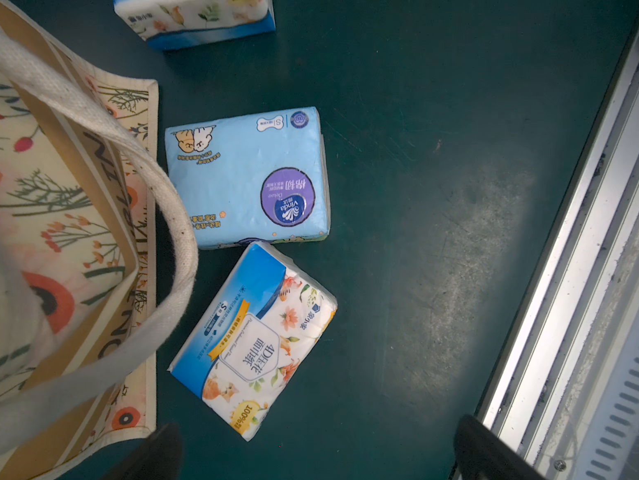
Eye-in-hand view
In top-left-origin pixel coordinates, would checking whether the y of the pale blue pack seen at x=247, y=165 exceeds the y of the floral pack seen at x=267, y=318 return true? no
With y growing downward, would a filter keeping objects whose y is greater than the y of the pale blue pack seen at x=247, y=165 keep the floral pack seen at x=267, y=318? yes
